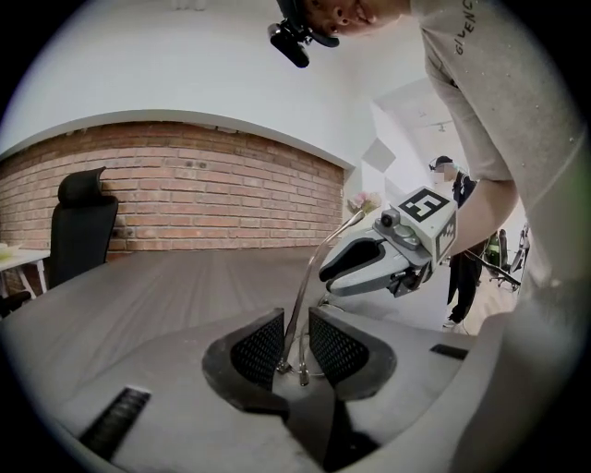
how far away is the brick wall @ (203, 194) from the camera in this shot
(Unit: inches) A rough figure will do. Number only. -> 25
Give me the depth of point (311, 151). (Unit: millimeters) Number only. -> 895
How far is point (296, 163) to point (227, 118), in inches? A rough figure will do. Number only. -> 21
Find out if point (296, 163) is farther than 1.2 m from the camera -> No.
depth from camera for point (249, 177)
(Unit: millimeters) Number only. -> 762
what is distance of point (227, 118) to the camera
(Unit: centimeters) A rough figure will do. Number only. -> 54
